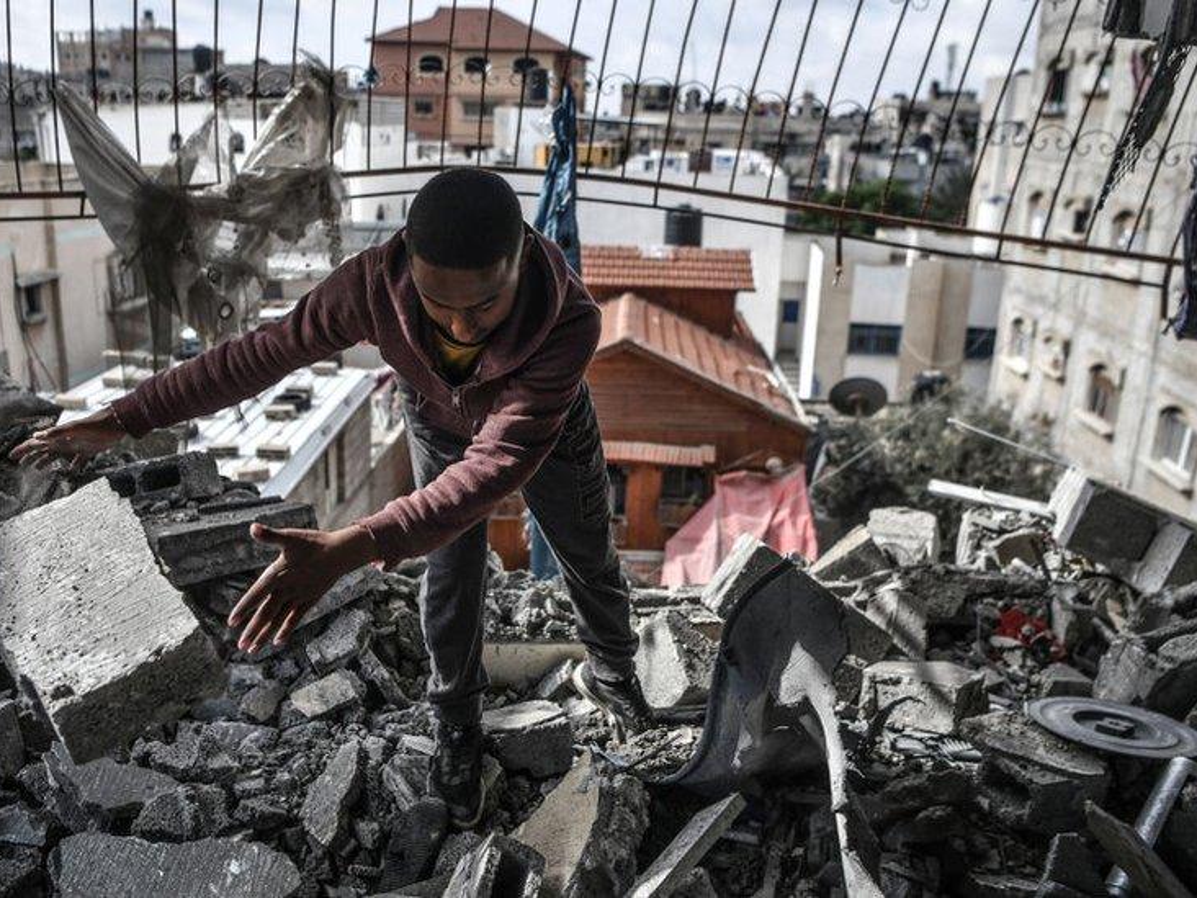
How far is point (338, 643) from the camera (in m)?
3.52
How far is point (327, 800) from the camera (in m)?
2.85
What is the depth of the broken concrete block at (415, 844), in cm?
281.1
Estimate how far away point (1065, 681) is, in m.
4.02
